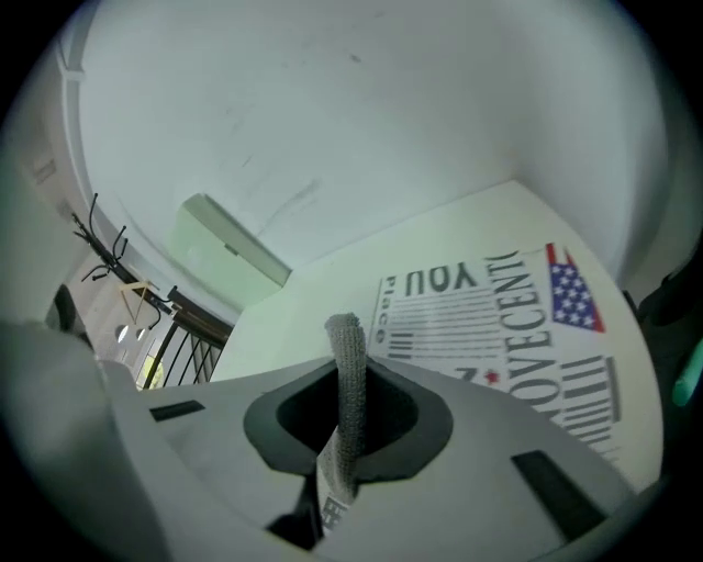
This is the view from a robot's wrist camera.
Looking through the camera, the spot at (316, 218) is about 31.0 cm away.
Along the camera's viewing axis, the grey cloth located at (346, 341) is 8.9 cm out.
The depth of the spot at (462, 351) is 8.8 cm.
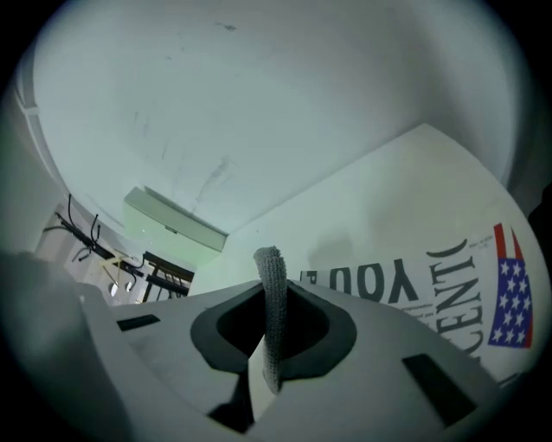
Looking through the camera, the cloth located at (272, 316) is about 8.3 cm away.
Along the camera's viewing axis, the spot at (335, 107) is 12.0 cm out.
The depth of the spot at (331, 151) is 16.6 cm.
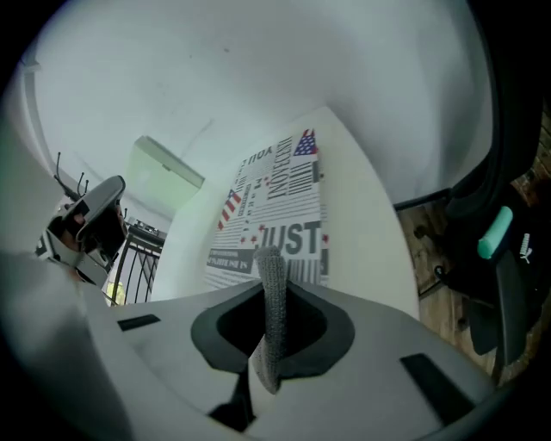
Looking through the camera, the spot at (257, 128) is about 33.9 cm away.
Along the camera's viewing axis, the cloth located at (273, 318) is 8.0 cm out.
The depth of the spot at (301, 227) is 12.1 cm.
